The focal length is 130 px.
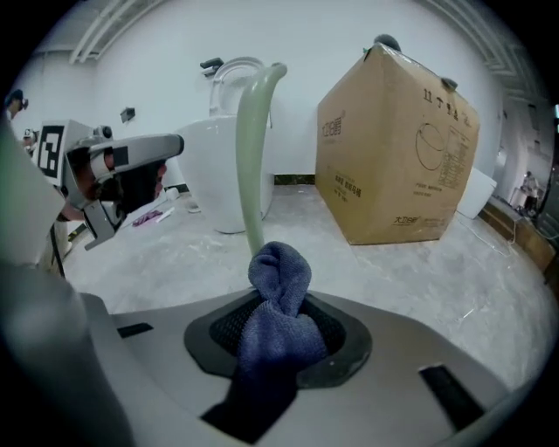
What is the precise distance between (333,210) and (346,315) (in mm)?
645

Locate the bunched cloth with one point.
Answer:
[279,297]

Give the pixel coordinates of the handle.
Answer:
(251,147)

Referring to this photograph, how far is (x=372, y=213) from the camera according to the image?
37.1cm

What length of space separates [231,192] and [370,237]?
1.718ft

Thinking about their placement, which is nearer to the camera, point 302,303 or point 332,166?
point 302,303

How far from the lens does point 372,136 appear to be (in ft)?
0.936

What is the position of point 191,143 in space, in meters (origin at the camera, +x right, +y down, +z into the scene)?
(-0.256, -0.237, 0.304)

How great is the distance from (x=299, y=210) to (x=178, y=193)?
121.6 cm

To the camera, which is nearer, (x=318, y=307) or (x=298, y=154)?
(x=318, y=307)

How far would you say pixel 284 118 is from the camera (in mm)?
836

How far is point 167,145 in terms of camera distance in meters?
0.102

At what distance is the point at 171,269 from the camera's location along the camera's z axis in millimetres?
393

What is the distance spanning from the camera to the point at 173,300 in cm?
29.5

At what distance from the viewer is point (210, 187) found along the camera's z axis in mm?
407

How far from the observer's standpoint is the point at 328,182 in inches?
27.26

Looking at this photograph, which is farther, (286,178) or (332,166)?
(286,178)

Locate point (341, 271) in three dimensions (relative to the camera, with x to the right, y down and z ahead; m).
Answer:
(0.187, 0.141, 0.370)

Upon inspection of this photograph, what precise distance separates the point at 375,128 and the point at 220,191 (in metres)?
0.512
